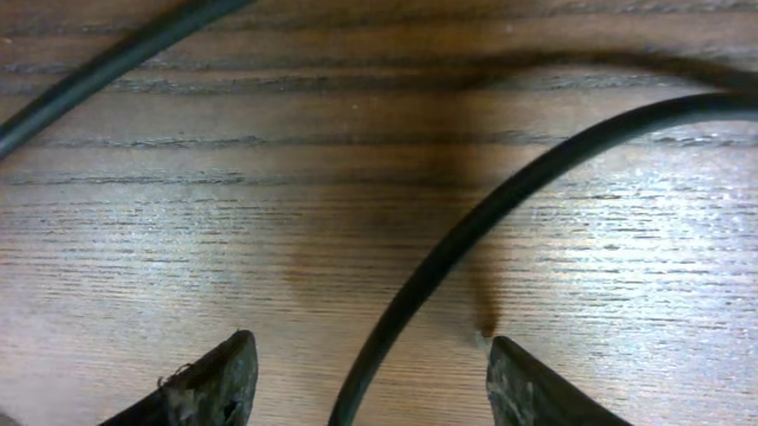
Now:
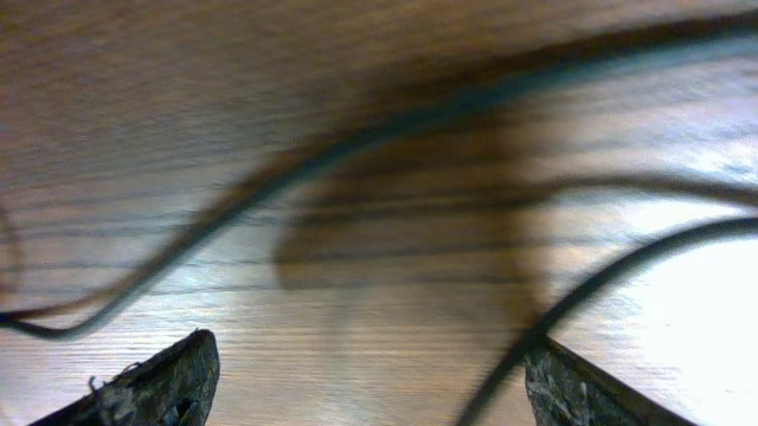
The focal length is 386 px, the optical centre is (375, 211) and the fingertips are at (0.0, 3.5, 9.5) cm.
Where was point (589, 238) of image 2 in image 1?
[548, 135]
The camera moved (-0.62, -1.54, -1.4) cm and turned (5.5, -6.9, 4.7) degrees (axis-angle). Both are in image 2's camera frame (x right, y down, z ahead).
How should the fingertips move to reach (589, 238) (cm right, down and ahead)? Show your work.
Match in image 1: (548, 135)
Lens distortion: small
Corrected for the turn = (548, 135) rotated by (-5.5, 6.9, -4.7) degrees = (598, 153)
Shift in y = 153 - 238 = -85 px
Pixels from centre = 153 - 211 = -58 px
Depth = (focal length * move down - pixels from centre * move ahead) / shift = (386 * (-1.54) - (-58) * (-1.4)) / (-85) = (-594.44 - 81.2) / (-85) = -675.64 / (-85) = 7.9 cm
Right of the camera = (x - centre x) * depth / focal length = (589 - 375) * 7.9 / 386 = 4.4 cm
Down from the camera = (y - centre y) * depth / focal length = (238 - 211) * 7.9 / 386 = 0.6 cm
From the fingertips = (right, down, depth) - fingertips = (4.4, 0.6, 7.9) - (0.0, 3.5, 9.5) = (4.4, -2.9, -1.6) cm
Would closing now pinch that exact spot? no
